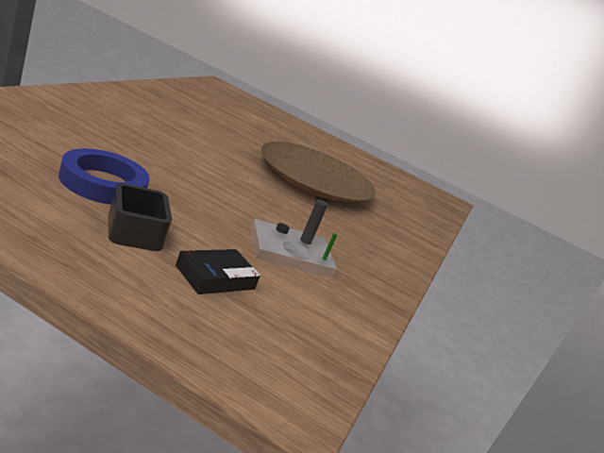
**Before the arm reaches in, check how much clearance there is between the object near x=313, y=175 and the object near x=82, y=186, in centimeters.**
26.3 centimeters

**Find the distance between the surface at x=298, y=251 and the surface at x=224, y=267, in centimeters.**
17.0 centimeters

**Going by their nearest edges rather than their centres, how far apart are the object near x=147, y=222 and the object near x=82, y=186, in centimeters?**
1.6 centimeters

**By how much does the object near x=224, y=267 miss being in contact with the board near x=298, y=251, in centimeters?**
4.5 centimeters

